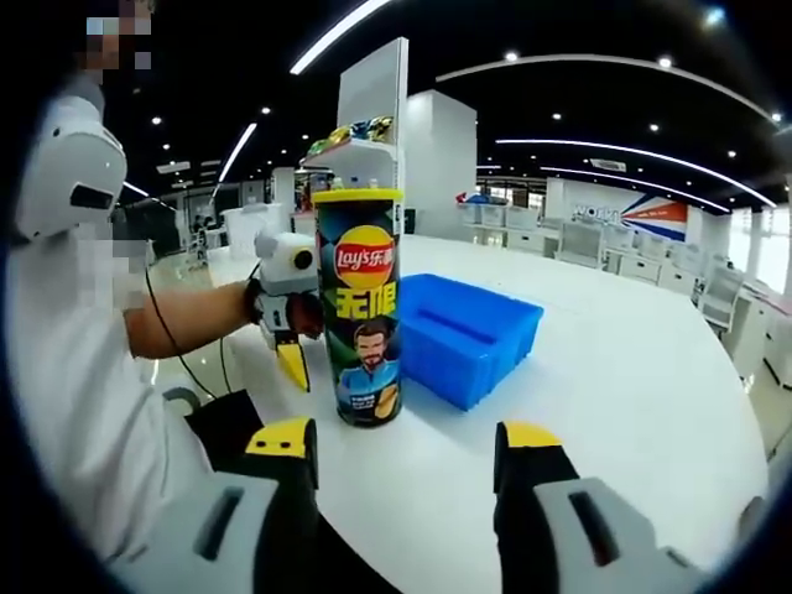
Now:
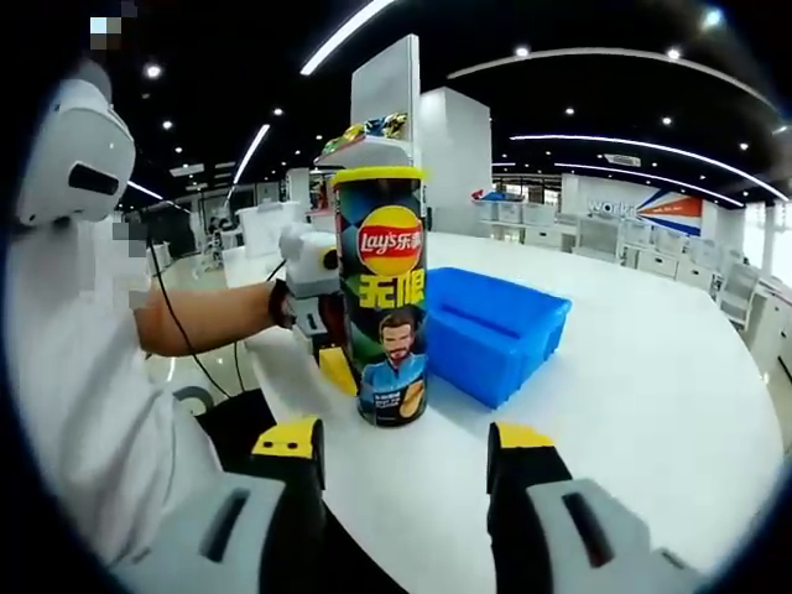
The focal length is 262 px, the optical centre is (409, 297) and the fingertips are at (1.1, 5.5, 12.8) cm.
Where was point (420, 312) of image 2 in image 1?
[392, 321]
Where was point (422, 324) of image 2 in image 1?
[395, 332]
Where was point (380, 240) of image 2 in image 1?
[355, 257]
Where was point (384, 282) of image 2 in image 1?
[358, 295]
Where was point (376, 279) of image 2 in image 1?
[351, 292]
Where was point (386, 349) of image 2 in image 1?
[361, 355]
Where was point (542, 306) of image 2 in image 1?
[515, 312]
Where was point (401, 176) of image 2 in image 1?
[375, 197]
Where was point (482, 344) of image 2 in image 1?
[453, 350]
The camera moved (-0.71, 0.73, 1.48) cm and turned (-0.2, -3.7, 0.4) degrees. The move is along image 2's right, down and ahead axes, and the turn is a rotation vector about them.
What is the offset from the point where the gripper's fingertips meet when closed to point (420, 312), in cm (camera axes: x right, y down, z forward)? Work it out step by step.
Match in image 1: (392, 321)
Lens distortion: too large to triangulate
Estimated depth ≈ 18.7 cm
Right of the camera = (x - centre x) × depth / focal length = (420 - 409) × 18.7 / 262 = 0.8 cm
Down from the camera = (y - centre y) × depth / focal length = (312 - 297) × 18.7 / 262 = 1.1 cm
Offset = (right, down, depth) - fingertips = (0.8, 1.1, 18.7) - (1.1, 5.5, 12.8) = (-0.3, -4.4, 5.9) cm
Would the fingertips close on that exact spot? no
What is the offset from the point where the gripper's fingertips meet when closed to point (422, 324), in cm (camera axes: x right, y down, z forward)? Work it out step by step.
Match in image 1: (395, 332)
Lens distortion: small
Corrected for the turn = (395, 332) rotated by (0.2, 3.7, -0.4) degrees = (412, 331)
Disparity in x = 412 - 422 = -10 px
Pixels from centre = 412 - 409 = 3 px
Depth = (focal length × move right - pixels from centre × move ahead) / disparity = (262 × (-0.71) - 3 × 1.48) / (-10) = (-186.02 - 4.44) / (-10) = -190.46 / (-10) = 19.0 cm
Right of the camera = (x - centre x) × depth / focal length = (422 - 409) × 19.0 / 262 = 0.9 cm
Down from the camera = (y - centre y) × depth / focal length = (324 - 297) × 19.0 / 262 = 2.0 cm
Offset = (right, down, depth) - fingertips = (0.9, 2.0, 19.0) - (1.1, 5.5, 12.8) = (-0.2, -3.5, 6.2) cm
Would the fingertips close on that exact spot? no
